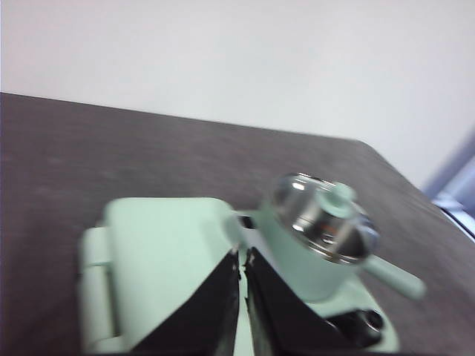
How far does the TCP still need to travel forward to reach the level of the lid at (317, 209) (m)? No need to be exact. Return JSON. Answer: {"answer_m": 0.28}
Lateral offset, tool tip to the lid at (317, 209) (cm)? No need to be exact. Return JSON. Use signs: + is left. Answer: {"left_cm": -9}
